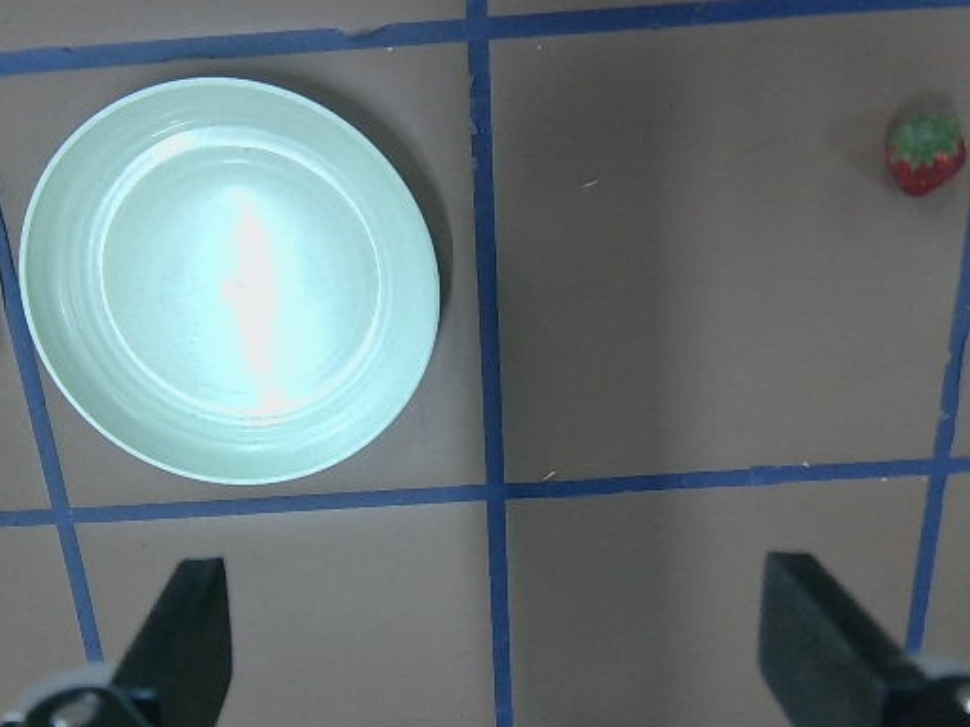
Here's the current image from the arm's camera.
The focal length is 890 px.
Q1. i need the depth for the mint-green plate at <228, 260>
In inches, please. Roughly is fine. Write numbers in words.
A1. seventeen inches

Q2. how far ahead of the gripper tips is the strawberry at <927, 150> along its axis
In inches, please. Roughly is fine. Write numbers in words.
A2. ten inches

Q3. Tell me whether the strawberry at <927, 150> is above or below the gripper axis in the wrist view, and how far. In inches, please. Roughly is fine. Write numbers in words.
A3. up three inches

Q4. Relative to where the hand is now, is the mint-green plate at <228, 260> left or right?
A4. left

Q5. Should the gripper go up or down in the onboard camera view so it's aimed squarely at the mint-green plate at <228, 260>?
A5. up

